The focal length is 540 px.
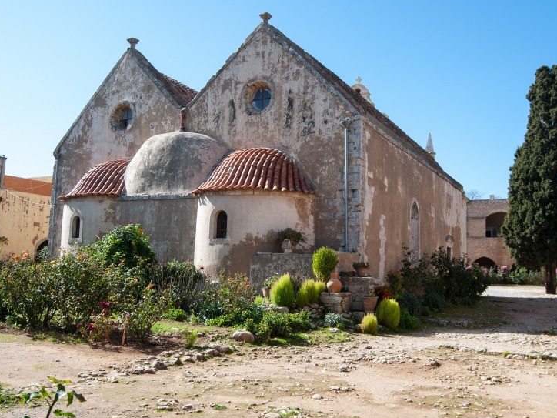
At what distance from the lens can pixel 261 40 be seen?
17.6 metres

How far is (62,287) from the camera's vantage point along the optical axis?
10292mm

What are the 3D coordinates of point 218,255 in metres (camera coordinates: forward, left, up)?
(15.27, 1.69, -1.33)

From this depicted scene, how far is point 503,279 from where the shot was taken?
38.6 m

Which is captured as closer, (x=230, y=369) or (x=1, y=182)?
(x=230, y=369)

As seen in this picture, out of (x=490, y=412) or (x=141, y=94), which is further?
(x=141, y=94)

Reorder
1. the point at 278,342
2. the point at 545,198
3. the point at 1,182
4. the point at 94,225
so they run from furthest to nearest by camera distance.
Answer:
the point at 1,182 > the point at 545,198 > the point at 94,225 > the point at 278,342

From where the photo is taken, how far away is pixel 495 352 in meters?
9.88

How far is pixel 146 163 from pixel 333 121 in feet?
20.6

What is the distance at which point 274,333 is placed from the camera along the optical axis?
11.0 m

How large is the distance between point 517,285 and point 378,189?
26.0 m

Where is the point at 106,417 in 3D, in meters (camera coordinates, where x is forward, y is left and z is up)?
(5.38, 1.72, -2.08)

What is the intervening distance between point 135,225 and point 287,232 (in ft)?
13.9

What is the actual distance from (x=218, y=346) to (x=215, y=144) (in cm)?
954

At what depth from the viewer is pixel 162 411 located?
18.5 ft

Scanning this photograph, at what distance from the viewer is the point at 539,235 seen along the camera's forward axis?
2788cm

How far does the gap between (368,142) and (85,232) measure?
32.1 ft

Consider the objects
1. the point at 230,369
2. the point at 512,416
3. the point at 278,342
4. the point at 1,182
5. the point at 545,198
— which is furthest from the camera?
the point at 1,182

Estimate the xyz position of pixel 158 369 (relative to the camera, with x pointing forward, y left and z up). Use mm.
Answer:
(7755, 1736, -2320)

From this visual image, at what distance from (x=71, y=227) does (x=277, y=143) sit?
7650 millimetres

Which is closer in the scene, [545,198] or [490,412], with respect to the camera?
[490,412]

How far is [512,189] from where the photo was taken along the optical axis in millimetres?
30260

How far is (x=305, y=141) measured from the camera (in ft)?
53.9
